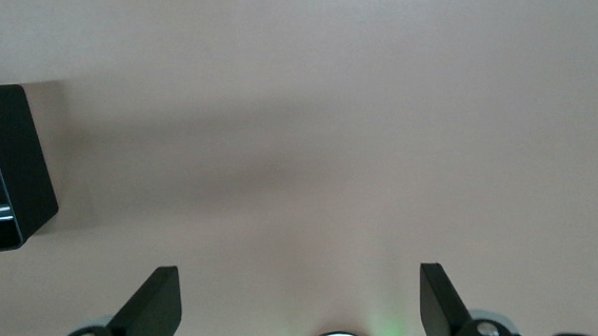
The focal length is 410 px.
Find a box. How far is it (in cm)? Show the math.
Location: (15, 170)
Edges: (23, 89), (23, 243)
Size in pixels = 243 - 89 = 154 px
Actual size: about 23.9 cm
Depth = focal length * actual size / size in pixels = 410 * 23.9 / 154 = 63.6 cm
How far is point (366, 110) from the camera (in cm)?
66.2
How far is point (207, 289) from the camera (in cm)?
72.9
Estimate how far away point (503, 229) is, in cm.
70.9
